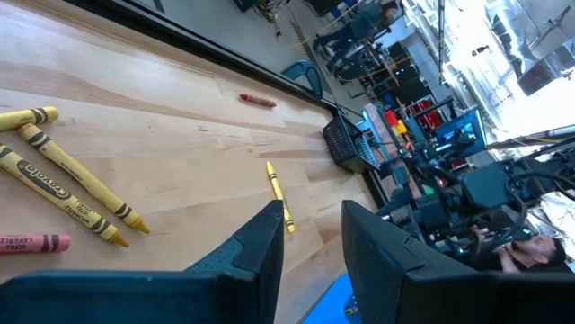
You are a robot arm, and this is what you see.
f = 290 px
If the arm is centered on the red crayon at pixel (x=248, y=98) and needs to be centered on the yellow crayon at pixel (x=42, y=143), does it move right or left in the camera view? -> left
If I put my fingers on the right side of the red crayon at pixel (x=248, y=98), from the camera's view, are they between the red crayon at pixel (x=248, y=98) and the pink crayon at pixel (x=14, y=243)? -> no
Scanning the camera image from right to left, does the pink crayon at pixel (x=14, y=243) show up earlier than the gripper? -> no
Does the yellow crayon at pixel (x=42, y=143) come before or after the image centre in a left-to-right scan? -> before
